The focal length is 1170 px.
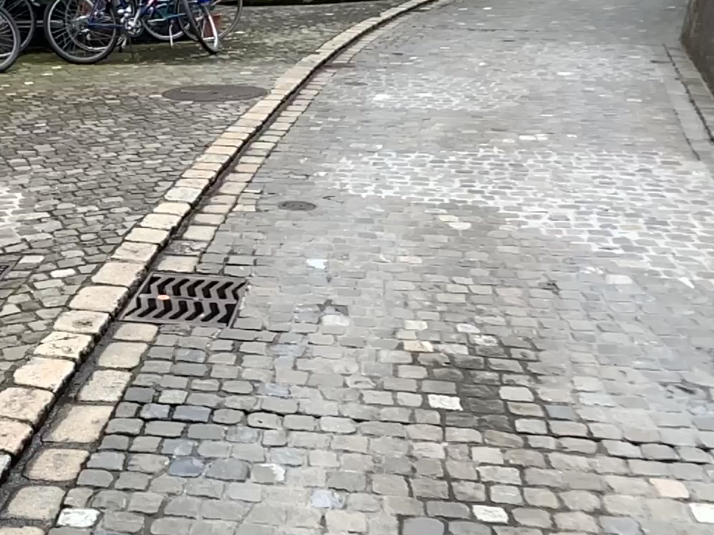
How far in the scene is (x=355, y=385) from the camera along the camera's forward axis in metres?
3.44

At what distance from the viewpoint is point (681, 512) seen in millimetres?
2893

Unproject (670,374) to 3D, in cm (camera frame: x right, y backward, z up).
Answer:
(94, -369, -32)

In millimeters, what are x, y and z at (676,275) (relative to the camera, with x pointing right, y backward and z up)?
(1192, -4596, -26)

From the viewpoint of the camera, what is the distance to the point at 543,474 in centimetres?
302

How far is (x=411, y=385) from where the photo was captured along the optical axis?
137 inches

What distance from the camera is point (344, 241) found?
4707 mm

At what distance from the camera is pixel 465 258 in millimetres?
4619

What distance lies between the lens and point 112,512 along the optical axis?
2654 mm

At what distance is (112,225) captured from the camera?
4683mm

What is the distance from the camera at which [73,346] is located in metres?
3.46
